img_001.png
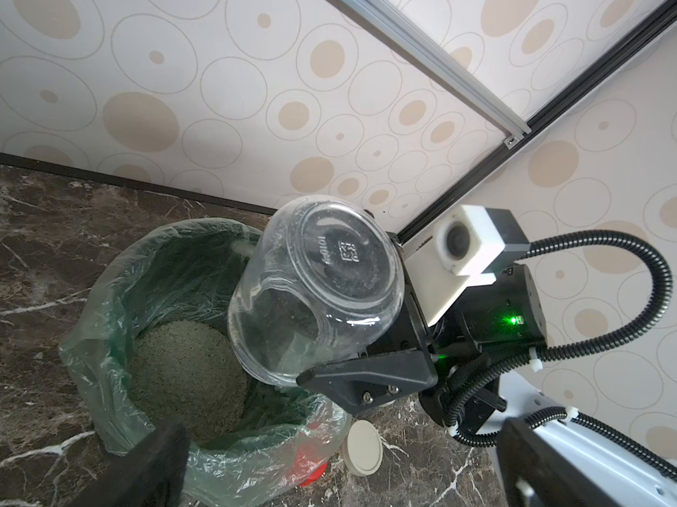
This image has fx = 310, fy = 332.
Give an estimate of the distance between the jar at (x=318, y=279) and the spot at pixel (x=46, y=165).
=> about 59.6 cm
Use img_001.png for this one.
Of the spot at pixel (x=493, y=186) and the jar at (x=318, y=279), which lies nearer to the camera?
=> the jar at (x=318, y=279)
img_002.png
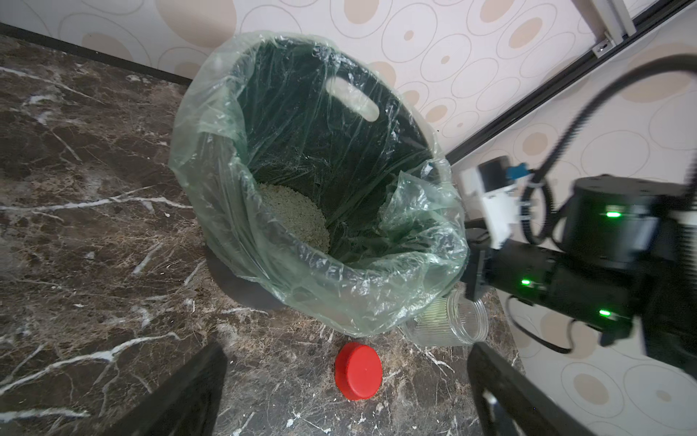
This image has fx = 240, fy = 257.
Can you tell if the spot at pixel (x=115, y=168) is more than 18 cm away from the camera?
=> yes
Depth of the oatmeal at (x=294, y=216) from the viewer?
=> about 37.3 cm
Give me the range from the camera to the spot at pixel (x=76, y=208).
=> about 27.9 cm
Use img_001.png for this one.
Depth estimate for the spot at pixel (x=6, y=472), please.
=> about 31.0 cm
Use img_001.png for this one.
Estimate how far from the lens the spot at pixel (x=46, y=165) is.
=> about 50.1 cm
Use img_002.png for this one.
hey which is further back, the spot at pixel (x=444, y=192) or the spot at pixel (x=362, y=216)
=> the spot at pixel (x=362, y=216)
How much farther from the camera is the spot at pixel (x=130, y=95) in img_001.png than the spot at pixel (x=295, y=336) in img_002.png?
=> 11.9 cm
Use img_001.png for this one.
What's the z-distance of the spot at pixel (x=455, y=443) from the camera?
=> about 69.0 cm
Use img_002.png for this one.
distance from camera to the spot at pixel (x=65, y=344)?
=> about 23.8 cm
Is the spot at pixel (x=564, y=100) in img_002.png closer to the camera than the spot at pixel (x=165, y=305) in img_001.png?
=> no
